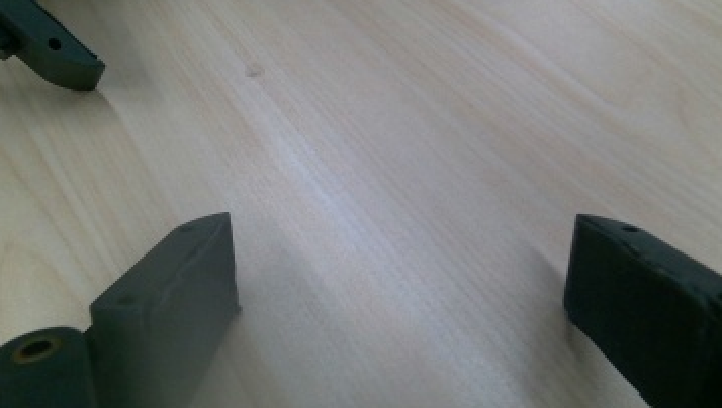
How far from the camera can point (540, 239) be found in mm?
112

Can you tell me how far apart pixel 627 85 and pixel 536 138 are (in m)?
0.039

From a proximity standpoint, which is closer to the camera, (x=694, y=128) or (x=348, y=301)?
(x=348, y=301)

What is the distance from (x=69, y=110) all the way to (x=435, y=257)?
11.9cm

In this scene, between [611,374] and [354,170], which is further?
[354,170]

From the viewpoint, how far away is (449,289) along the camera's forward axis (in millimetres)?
105

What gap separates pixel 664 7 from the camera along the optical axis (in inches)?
6.21

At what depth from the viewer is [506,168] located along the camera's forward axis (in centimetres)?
12.3

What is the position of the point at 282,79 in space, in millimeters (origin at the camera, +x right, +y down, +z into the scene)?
(-25, -40, 141)

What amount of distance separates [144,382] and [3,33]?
110 millimetres

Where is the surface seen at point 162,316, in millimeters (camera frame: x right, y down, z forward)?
(-28, 16, 61)

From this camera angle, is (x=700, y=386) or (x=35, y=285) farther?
(x=35, y=285)

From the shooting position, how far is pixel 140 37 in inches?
5.98

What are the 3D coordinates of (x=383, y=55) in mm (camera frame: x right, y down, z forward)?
(7, -49, 146)

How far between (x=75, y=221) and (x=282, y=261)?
57 mm

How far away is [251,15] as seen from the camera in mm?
157

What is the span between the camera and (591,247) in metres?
0.080

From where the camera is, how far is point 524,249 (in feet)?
0.362

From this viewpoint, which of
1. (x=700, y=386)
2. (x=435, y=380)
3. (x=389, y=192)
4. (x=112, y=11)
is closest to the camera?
(x=700, y=386)

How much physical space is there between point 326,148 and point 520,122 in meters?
0.058

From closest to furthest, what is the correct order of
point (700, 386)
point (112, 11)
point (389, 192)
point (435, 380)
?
point (700, 386) → point (435, 380) → point (389, 192) → point (112, 11)

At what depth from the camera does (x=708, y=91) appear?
5.38 inches

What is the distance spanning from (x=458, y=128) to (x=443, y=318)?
2.26 inches
